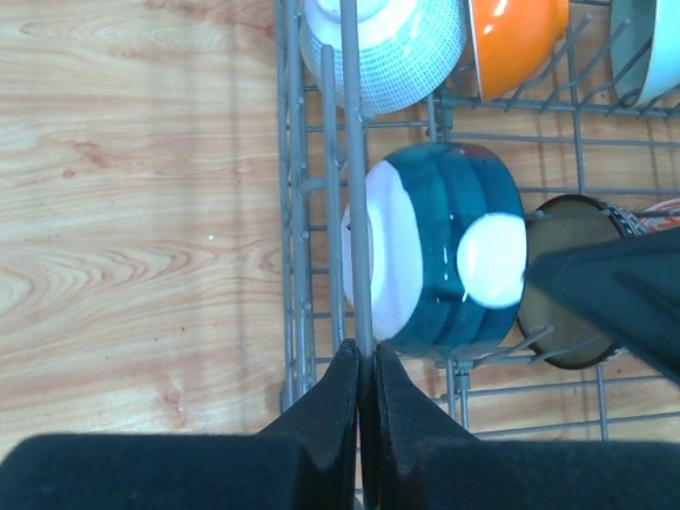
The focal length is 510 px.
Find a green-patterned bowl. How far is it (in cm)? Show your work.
Position in the image: (445, 208)
Endpoints: (442, 144), (453, 356)
Size in the image = √((453 - 442)² + (356 - 144)²) = 212 px
Real size ≈ 10.0 cm
Distance = focal length · real size / size in the image = 510 · 10.0 / 212 = 24.1 cm
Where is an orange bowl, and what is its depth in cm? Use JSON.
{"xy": [517, 26], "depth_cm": 29.0}
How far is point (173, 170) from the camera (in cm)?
35.6
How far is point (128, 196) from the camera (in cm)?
34.8
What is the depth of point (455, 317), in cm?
22.5
